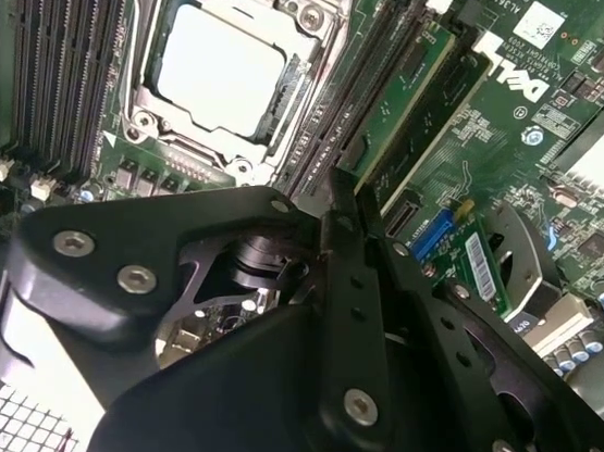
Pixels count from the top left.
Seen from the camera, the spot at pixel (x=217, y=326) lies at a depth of 25.5 centimetres.
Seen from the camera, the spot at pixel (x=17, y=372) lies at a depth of 8.0 centimetres.
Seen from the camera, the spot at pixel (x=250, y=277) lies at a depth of 11.2 centimetres.
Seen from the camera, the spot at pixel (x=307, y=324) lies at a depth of 8.8 centimetres.
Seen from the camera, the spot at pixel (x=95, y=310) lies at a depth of 6.8 centimetres.
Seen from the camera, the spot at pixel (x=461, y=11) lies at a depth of 13.1 centimetres.
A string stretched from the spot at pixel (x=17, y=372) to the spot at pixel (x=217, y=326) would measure 17.8 centimetres.
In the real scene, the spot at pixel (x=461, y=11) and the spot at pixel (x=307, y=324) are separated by 10.9 centimetres, point to point.
